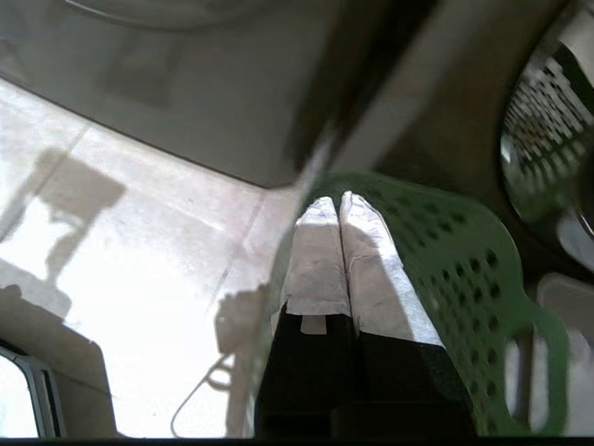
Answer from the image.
### Nearer to camera: the surface at (x=182, y=308), or the surface at (x=578, y=171)?
the surface at (x=578, y=171)

### From the camera's point of view, is the surface at (x=486, y=46) or the surface at (x=354, y=70) farther away?
the surface at (x=354, y=70)

### What's the distance from my viewpoint to the surface at (x=249, y=342)? Round it.
66 centimeters

